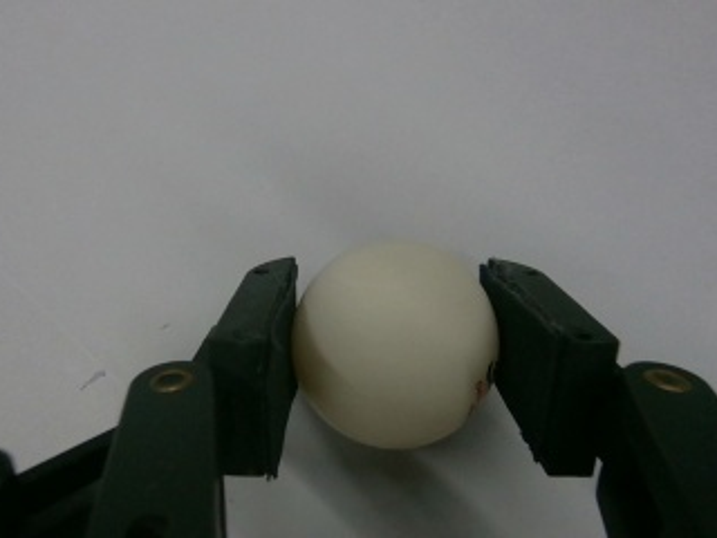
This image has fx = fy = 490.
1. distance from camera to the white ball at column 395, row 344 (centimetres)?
Roughly 7.7 cm.
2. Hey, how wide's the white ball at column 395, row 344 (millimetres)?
Somewhere near 36 mm.
